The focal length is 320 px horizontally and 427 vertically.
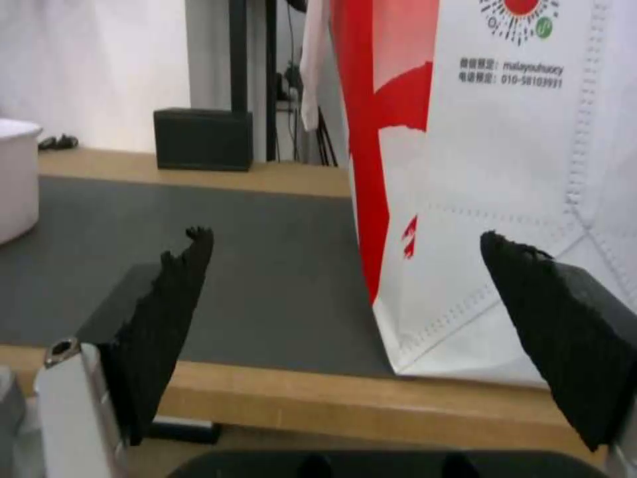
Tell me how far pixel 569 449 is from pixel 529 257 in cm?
19.3

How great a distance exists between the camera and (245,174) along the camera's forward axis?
74.7cm

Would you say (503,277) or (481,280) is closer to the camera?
(503,277)

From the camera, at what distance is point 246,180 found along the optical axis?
0.708 meters

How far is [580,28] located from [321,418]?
0.240 metres

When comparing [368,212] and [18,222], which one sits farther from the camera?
[18,222]

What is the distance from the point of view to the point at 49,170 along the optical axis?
666mm

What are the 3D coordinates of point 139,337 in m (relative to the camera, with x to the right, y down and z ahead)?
(-0.046, 0.019, 0.082)

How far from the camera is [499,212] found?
20.1 centimetres

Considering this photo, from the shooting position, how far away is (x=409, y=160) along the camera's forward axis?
20.6cm

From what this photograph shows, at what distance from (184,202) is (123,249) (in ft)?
0.542

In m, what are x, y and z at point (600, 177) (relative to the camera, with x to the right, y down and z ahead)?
(0.164, -0.027, 0.187)

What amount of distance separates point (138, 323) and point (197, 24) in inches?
37.19

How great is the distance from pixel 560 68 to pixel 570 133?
2.8 centimetres

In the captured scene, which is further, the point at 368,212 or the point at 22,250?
the point at 22,250

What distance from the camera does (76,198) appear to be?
545mm

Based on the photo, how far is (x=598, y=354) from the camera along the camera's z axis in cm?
7.7

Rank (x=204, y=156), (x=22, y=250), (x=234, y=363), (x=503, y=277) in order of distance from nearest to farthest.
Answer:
1. (x=503, y=277)
2. (x=234, y=363)
3. (x=22, y=250)
4. (x=204, y=156)

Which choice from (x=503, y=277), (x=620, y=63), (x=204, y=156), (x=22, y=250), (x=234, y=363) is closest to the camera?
(x=503, y=277)

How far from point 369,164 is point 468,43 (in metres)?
0.079

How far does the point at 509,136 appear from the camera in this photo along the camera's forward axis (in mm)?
189

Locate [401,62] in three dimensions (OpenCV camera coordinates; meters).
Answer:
(0.050, -0.081, 0.196)

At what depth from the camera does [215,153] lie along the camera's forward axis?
730mm
